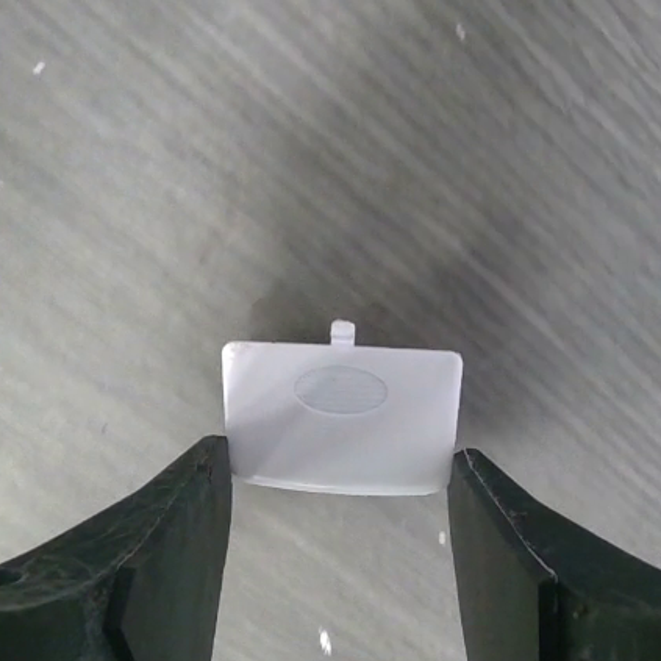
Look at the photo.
Guess how far the small white battery cover is from the lens.
14.2 cm
What gripper opening do I need for the small white battery cover?
4.9 cm
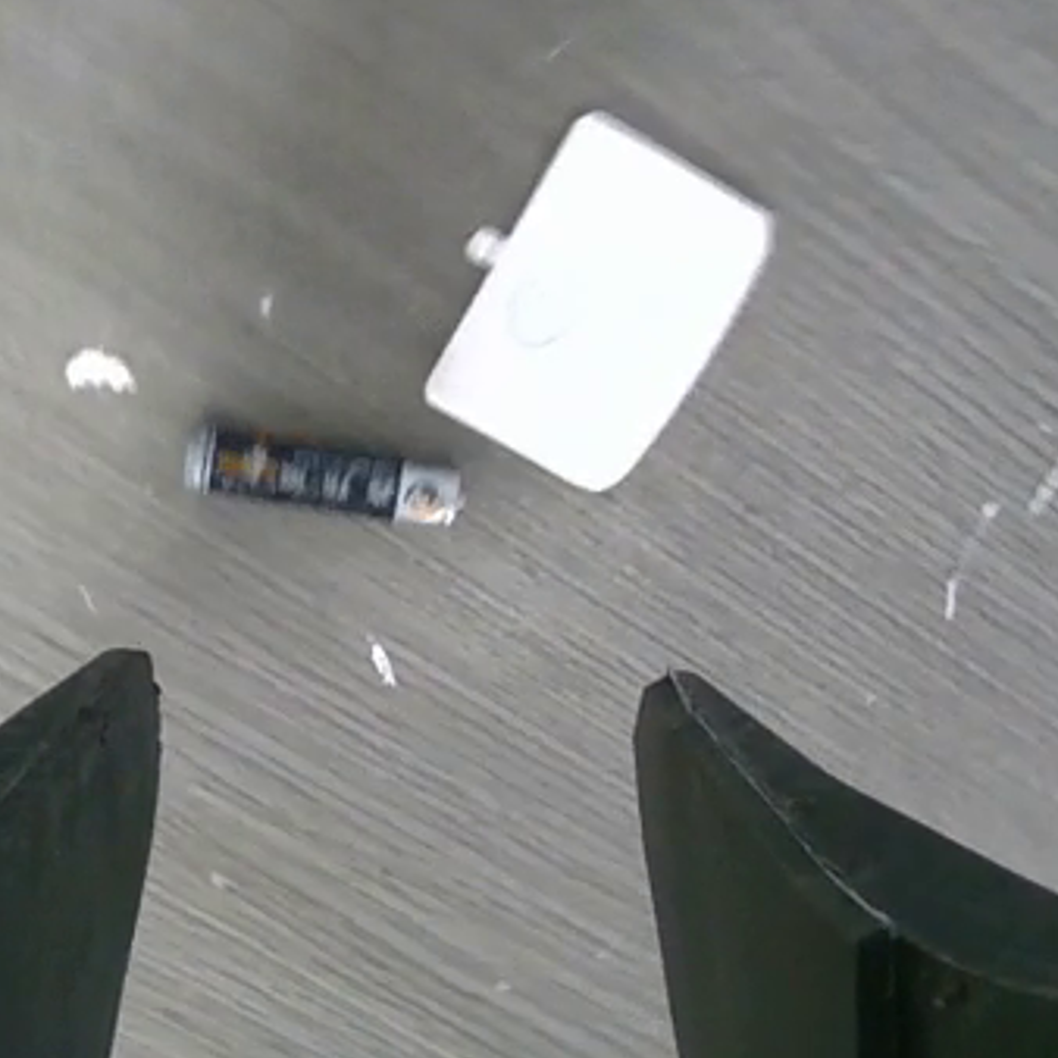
Guess how far the small white lid is from the lens.
20.3 cm
What gripper opening do I need for the small white lid?
3.7 cm
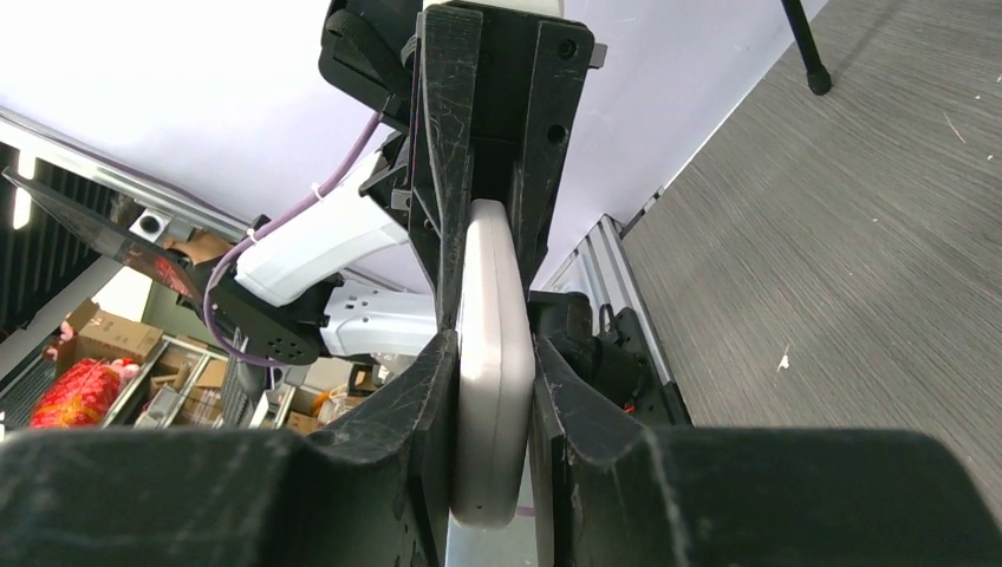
Guess how far the remote control is from the lens.
13.8 cm
What gripper opening do I need for the remote control?
1.6 cm
